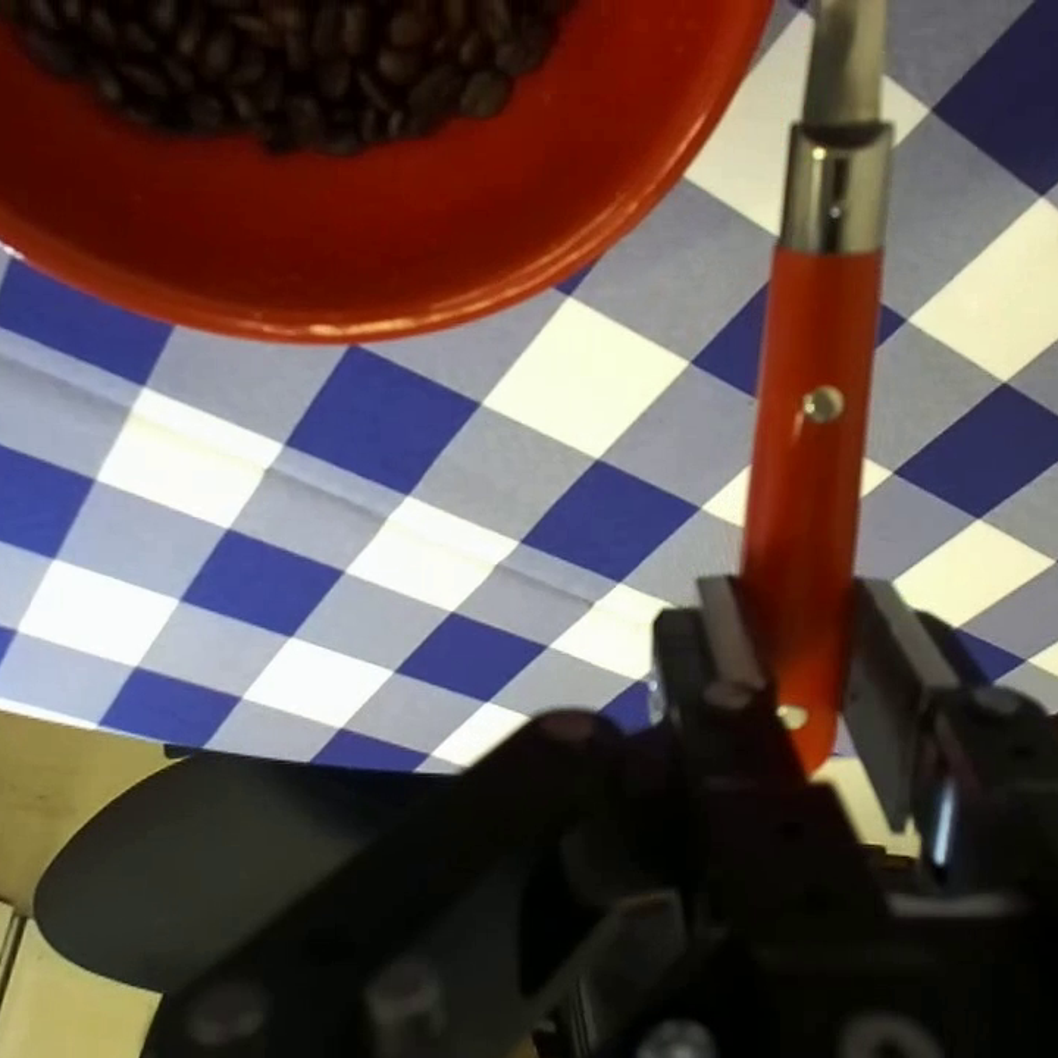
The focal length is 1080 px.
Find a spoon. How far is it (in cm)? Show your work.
Position in the image: (813, 487)
Endpoints: (760, 378), (869, 388)
Span in the image = sqrt((869 - 760)^2 + (388 - 378)^2) = 109 px
Real span: about 1.5 cm
Distance = focal length * real span / span in the image = 1080 * 1.5 / 109 = 14.9 cm
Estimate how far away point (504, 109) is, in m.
0.223
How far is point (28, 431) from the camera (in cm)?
30.8
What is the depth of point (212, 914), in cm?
120.5
